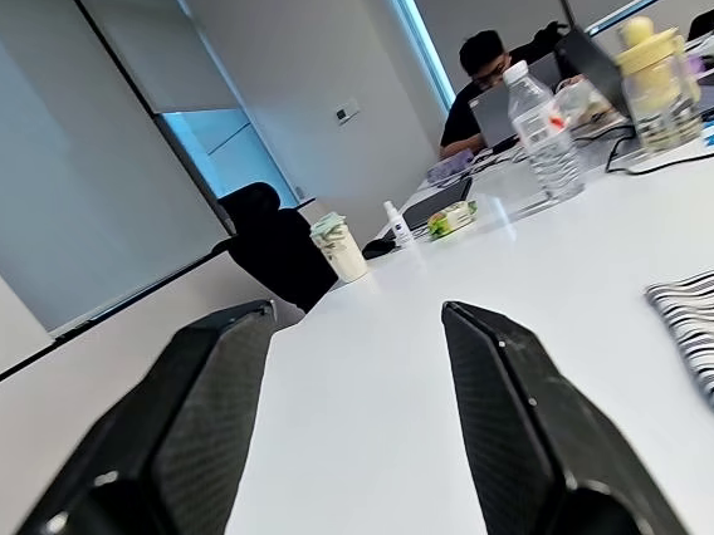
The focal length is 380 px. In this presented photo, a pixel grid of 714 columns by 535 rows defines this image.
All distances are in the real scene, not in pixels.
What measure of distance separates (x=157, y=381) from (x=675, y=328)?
0.33 meters

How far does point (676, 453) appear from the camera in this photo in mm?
193

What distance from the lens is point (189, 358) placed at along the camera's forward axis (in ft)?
0.22

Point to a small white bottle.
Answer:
(399, 225)

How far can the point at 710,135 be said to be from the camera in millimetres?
552

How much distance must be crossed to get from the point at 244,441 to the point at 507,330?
0.06 metres

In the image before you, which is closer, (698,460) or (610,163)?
(698,460)

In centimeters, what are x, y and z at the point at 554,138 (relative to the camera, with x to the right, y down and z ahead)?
(31.3, -20.2, 60.6)

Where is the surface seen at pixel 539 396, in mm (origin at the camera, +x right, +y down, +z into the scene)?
(29, 20, 58)

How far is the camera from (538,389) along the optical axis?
0.193ft

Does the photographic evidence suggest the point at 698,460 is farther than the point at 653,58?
No

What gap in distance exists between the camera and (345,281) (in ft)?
3.05

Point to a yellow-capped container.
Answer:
(655,78)

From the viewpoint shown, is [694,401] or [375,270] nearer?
[694,401]

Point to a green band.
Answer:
[335,231]

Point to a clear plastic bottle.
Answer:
[544,136]

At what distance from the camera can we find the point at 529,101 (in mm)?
610

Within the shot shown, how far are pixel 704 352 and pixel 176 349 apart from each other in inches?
12.21

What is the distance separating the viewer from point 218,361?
2.70 inches

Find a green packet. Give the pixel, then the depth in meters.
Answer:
[448, 220], 0.830 meters

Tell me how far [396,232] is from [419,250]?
0.12 meters

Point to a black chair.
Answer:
(272, 243)

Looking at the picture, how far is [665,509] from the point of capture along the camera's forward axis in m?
0.05
